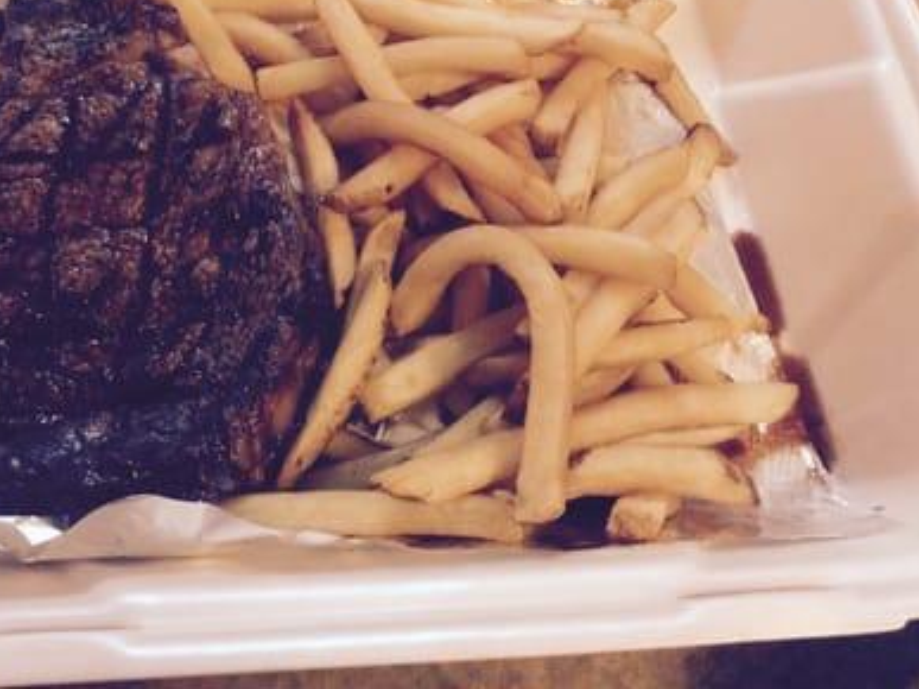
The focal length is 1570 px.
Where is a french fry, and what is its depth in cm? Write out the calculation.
Position in the image: (592, 435)
Opposite edges: (378, 483), (791, 402)
Apparent span = √((791 − 378)² + (483 − 402)²) = 421 px
Real span ≈ 8.4 cm
Distance from the camera = focal length × real span ÷ apparent span = 1570 × 8.4 ÷ 421 = 31.3 cm
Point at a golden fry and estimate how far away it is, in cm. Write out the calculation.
Position in the image: (381, 514)
Opposite edges: (224, 507), (523, 528)
Apparent span = √((523 − 224)² + (528 − 507)²) = 300 px
Real span ≈ 5.9 cm
Distance from the camera = focal length × real span ÷ apparent span = 1570 × 5.9 ÷ 300 = 30.9 cm
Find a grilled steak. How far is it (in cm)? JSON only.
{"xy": [89, 267], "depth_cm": 32.2}
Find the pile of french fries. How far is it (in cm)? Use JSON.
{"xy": [490, 257], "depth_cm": 32.4}
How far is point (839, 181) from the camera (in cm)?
37.2
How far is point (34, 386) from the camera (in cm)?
32.0
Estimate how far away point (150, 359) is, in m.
0.320
